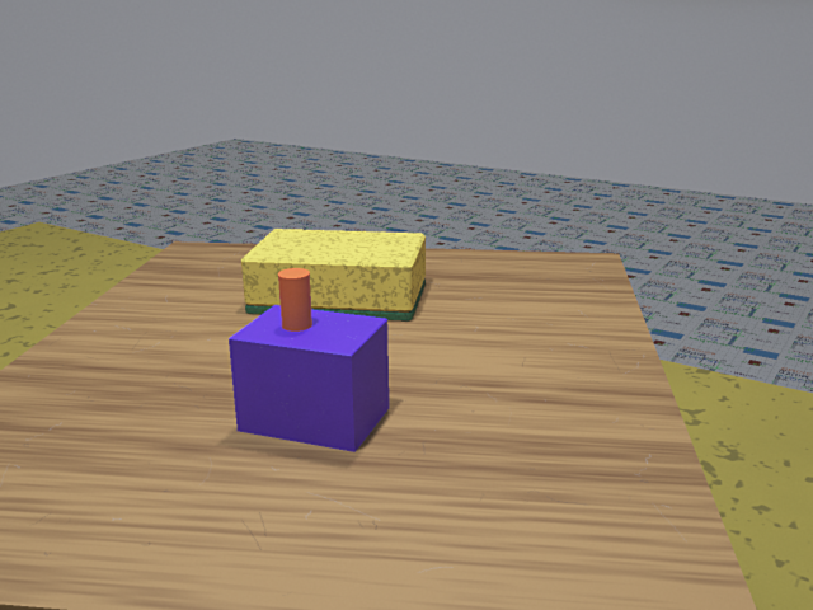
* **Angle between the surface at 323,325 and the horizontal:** 0 degrees
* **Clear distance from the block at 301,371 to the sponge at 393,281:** 10.3 centimeters
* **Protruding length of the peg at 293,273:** 2.6 centimeters
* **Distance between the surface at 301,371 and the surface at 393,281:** 15.5 centimeters
